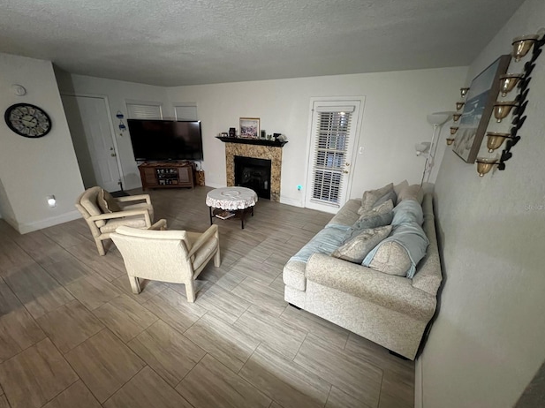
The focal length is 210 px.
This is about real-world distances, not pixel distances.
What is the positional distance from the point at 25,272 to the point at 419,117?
5.37 meters

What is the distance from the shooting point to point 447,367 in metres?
1.07

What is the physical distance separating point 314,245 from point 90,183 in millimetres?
5095

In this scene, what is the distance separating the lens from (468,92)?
2.19m

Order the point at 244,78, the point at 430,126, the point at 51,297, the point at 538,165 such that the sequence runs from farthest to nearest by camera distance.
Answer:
the point at 244,78, the point at 430,126, the point at 51,297, the point at 538,165

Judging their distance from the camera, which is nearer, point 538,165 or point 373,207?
point 538,165

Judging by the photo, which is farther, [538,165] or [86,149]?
[86,149]

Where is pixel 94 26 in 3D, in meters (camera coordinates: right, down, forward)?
(-1.61, -1.60, 1.99)

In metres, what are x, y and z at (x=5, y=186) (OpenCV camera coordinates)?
(-3.77, -0.24, 3.10)

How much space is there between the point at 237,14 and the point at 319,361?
274cm

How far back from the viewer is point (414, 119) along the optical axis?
3.16 metres

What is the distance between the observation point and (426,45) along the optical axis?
214cm

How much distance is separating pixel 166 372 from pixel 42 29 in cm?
322

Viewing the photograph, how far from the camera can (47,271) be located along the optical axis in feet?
8.02

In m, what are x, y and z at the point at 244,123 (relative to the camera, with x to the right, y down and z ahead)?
(-0.61, -1.78, 4.76)

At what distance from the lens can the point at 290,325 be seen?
6.08ft

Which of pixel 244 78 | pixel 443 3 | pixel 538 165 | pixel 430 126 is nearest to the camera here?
pixel 538 165

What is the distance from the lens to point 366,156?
12.0ft

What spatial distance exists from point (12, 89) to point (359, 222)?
4.76 m

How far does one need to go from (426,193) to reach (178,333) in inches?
135

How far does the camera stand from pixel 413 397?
1381 mm

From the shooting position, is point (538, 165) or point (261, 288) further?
point (261, 288)

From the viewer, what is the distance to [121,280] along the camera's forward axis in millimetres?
2337
